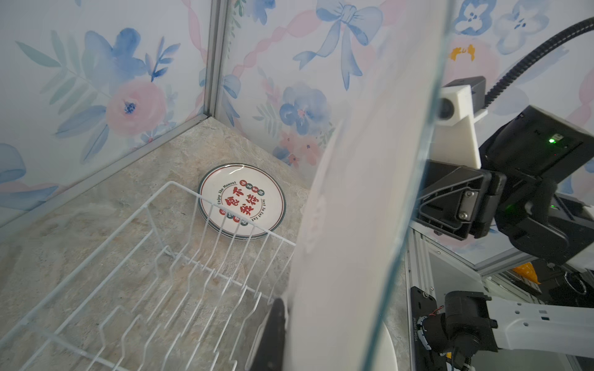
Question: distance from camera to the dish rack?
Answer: 12.9 inches

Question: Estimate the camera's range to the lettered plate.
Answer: 19.7 inches

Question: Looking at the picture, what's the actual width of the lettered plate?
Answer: 7.8 inches

